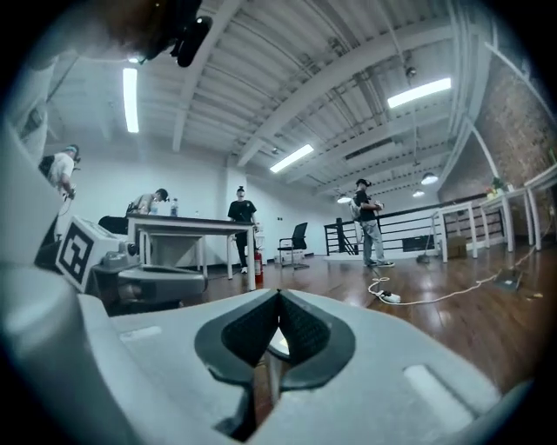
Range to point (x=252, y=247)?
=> It's about 1.38 metres away.
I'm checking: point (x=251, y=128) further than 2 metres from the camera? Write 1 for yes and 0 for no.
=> 1
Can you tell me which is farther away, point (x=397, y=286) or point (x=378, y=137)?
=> Looks like point (x=378, y=137).
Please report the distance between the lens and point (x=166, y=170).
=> Depth: 2.20 metres.
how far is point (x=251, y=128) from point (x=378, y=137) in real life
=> Just about 2.88 metres.
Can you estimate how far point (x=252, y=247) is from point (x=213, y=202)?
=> Around 2.12 metres, point to point.
